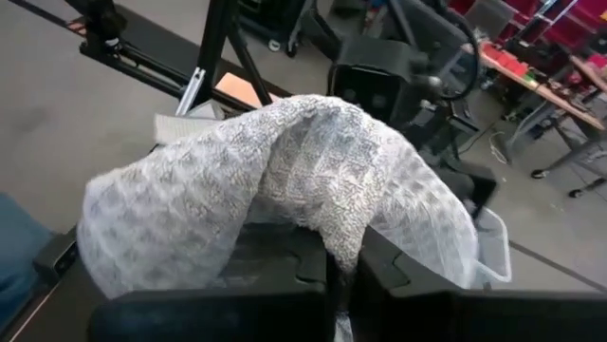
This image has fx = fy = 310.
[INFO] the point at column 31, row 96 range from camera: 150.4 cm
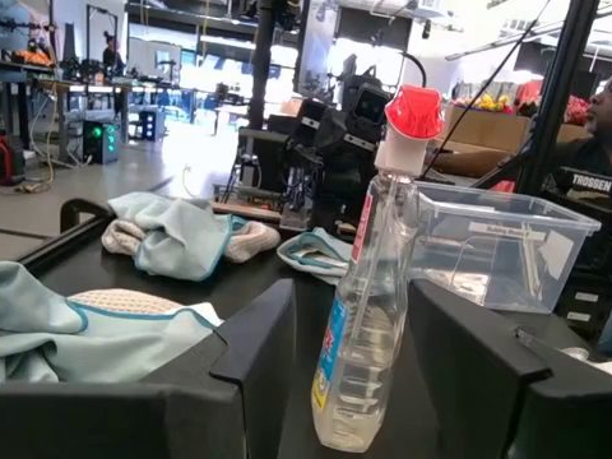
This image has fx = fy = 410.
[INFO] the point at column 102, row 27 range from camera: 478.4 cm
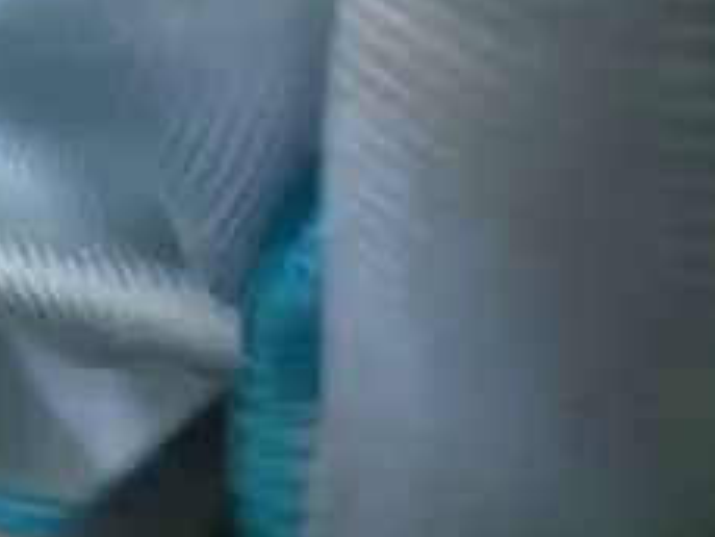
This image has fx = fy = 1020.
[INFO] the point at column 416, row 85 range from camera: 6.0 cm
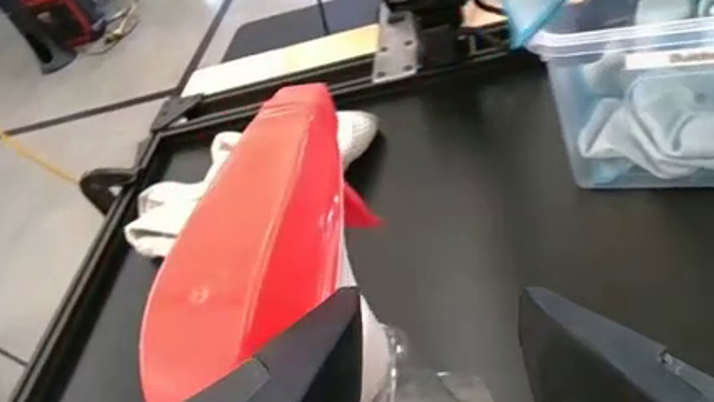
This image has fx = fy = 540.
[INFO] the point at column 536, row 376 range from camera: 9.4 cm
